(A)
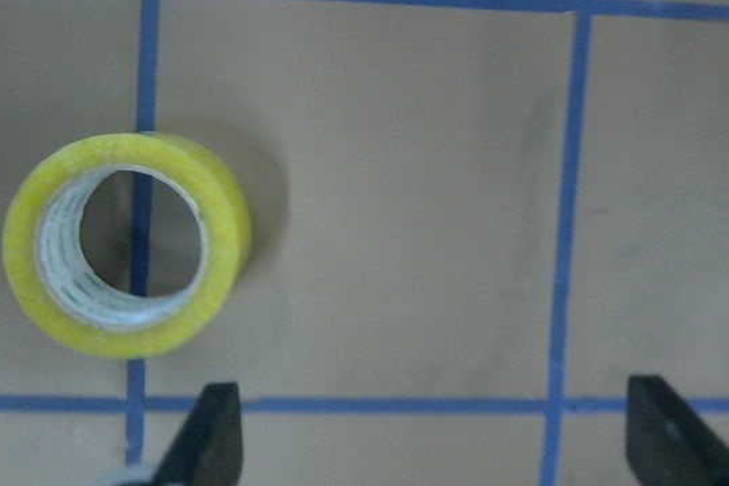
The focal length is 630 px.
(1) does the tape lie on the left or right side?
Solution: left
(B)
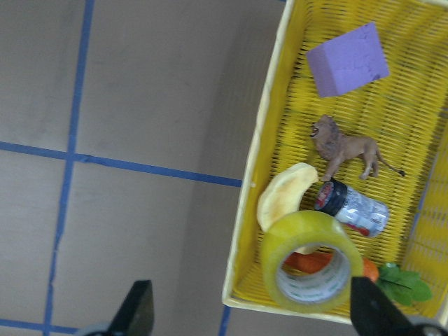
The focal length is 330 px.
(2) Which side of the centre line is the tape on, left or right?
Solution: right
